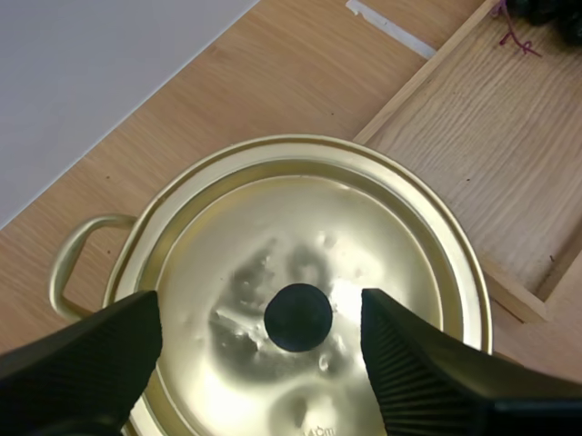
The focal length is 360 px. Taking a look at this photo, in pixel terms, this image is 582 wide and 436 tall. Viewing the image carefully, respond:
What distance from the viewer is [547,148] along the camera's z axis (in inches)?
9.82

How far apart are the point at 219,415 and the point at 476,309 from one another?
12.1cm

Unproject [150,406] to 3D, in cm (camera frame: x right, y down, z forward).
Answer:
(-6.3, 8.2, 15.1)

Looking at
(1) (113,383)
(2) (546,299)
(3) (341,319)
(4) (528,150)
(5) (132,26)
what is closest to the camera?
(1) (113,383)

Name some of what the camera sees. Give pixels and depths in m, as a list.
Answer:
- black knob (299, 316): 0.147 m

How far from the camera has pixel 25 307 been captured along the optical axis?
230 millimetres

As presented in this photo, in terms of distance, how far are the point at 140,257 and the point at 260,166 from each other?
7.0 centimetres

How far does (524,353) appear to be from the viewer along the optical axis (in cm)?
22.0

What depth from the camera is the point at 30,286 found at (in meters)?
0.233

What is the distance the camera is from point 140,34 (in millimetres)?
291

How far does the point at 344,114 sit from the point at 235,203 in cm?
13.5

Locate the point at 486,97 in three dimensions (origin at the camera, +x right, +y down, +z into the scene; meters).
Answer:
(0.140, -0.089, 0.261)

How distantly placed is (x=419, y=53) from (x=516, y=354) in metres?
0.231

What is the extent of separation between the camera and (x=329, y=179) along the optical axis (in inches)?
6.90

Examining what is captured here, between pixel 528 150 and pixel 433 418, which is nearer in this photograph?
pixel 433 418

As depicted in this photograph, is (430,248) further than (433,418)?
Yes

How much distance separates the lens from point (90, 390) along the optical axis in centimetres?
7.6

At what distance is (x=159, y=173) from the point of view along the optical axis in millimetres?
256
